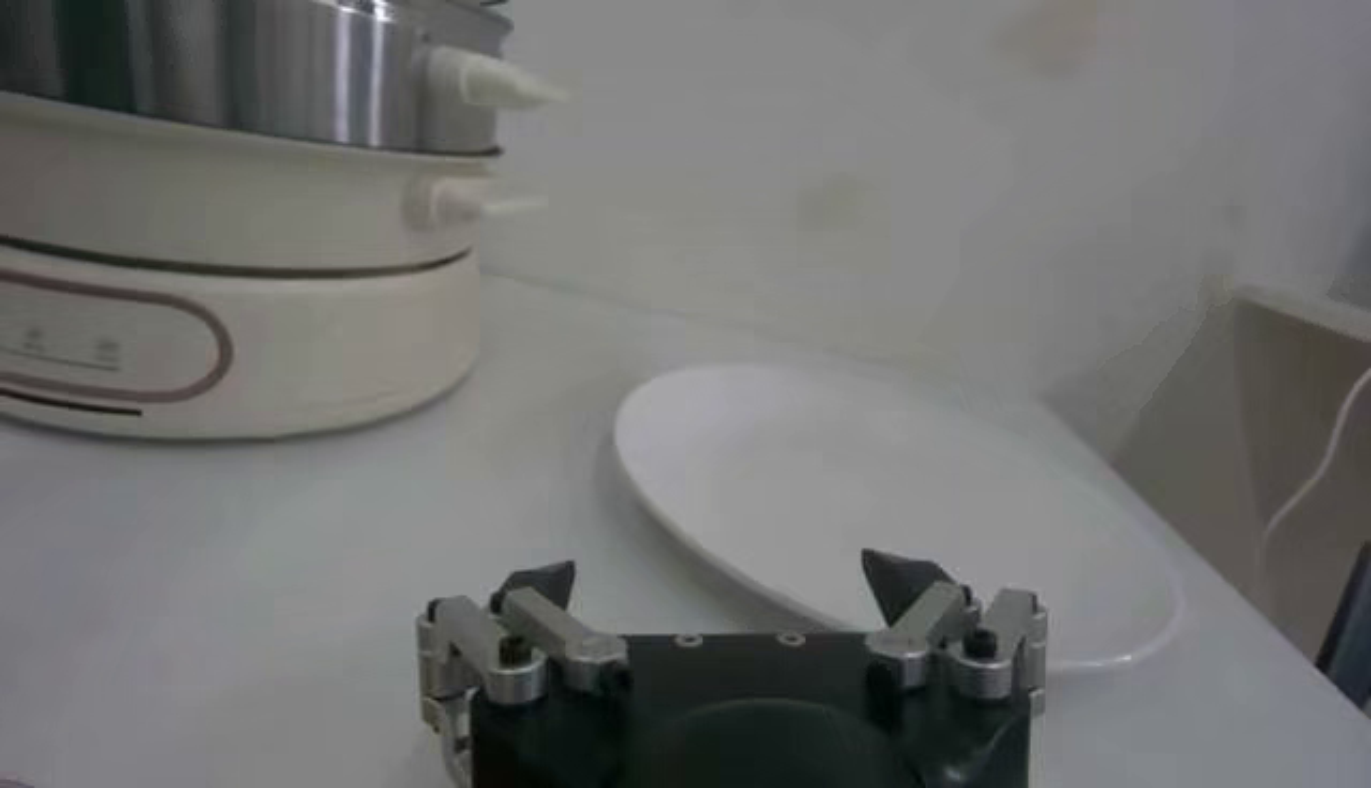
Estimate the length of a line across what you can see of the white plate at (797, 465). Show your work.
True span ≈ 28.9 cm
Edges: (620, 456), (1168, 566)
Span in pixels = sqrt((1168 - 620)^2 + (566 - 456)^2) = 559 px
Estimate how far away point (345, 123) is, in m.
0.311
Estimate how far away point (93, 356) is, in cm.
30.2
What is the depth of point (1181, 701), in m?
0.309
